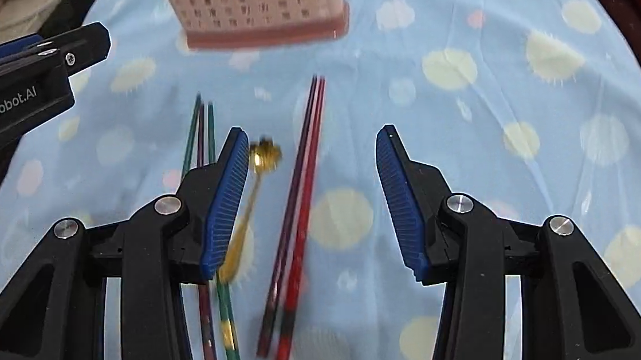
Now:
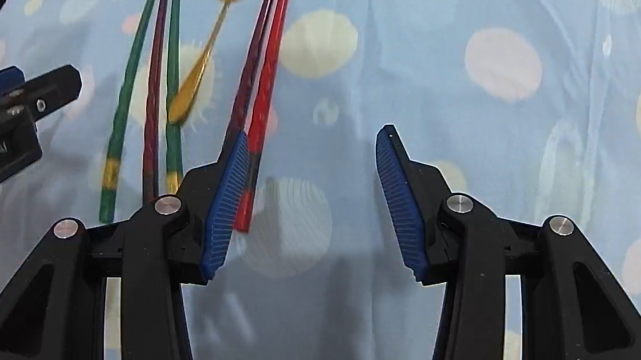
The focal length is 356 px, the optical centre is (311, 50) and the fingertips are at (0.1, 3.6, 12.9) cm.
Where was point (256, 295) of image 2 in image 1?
out of view
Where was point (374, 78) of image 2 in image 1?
[386, 244]
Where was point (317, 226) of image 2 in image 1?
out of view
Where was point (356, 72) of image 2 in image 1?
[371, 243]
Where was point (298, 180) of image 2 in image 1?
[326, 330]
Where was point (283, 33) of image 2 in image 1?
[311, 207]
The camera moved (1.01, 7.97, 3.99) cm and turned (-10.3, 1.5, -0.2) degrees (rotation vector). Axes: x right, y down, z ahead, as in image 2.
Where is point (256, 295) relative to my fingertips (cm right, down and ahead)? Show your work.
Same point in image 1: out of view, so can't triangulate
Estimated depth ≈ 13.1 cm
Right of the camera ≈ -2.5 cm
Down from the camera ≈ 11.0 cm
Offset = (right, down, depth) - fingertips = (-2.5, 11.0, 13.1) - (0.1, 3.6, 12.9) = (-2.6, 7.4, 0.2) cm
If I closed now, would that point be between the fingertips? no
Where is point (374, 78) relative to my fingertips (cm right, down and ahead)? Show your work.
Same point in image 1: (386, 244)
Lens distortion: too large to triangulate
Estimated depth ≈ 18.6 cm
Right of the camera = (x - centre x) × depth / focal length = (374 - 311) × 18.6 / 356 = 3.3 cm
Down from the camera = (y - centre y) × depth / focal length = (78 - 50) × 18.6 / 356 = 1.5 cm
Offset = (right, down, depth) - fingertips = (3.3, 1.5, 18.6) - (0.1, 3.6, 12.9) = (3.2, -2.1, 5.7) cm
If I closed now, would that point be between the fingertips? no
